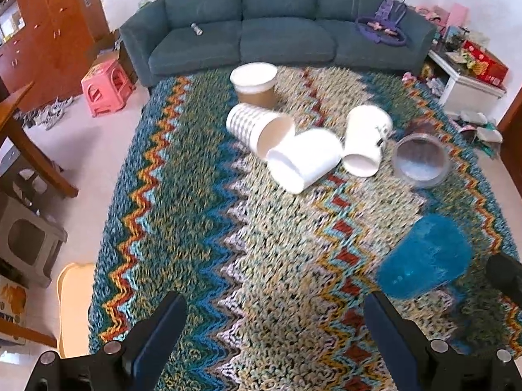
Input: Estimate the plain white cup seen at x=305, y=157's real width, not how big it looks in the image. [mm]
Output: The plain white cup seen at x=305, y=157 measures 63 mm across.
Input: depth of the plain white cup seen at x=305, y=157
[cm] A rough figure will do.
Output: The plain white cup seen at x=305, y=157 sits 30 cm from the camera.
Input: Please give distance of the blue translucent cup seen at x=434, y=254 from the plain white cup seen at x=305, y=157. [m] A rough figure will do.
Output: The distance separating the blue translucent cup seen at x=434, y=254 and the plain white cup seen at x=305, y=157 is roughly 0.18 m.
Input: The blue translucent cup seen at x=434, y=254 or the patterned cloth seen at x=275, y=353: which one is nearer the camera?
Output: Comparing the blue translucent cup seen at x=434, y=254 and the patterned cloth seen at x=275, y=353, the smaller distance from the camera belongs to the blue translucent cup.
